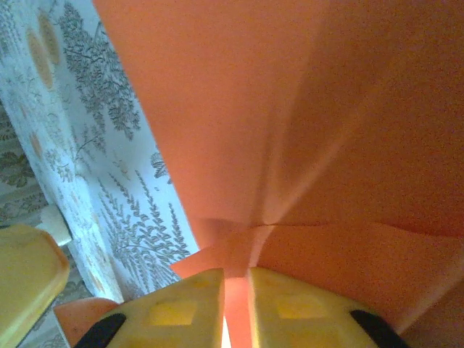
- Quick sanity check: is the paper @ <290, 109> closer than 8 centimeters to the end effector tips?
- Yes.
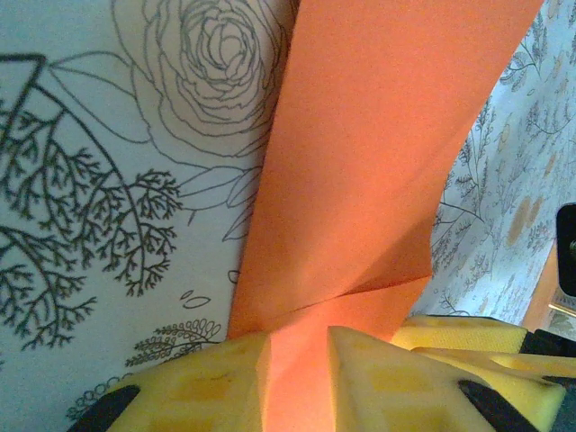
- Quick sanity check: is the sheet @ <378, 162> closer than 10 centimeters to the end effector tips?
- Yes.
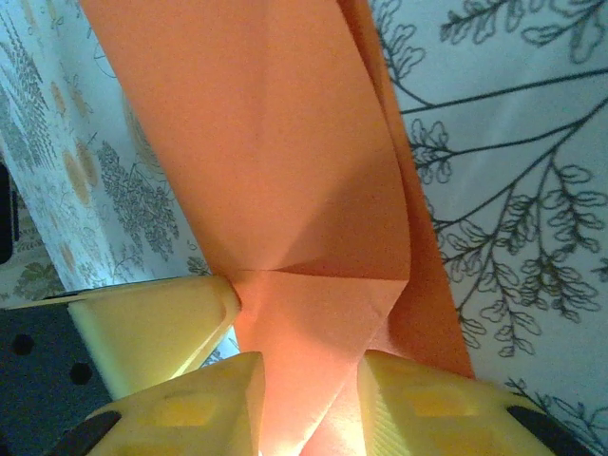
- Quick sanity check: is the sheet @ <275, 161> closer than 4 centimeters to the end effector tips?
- No.
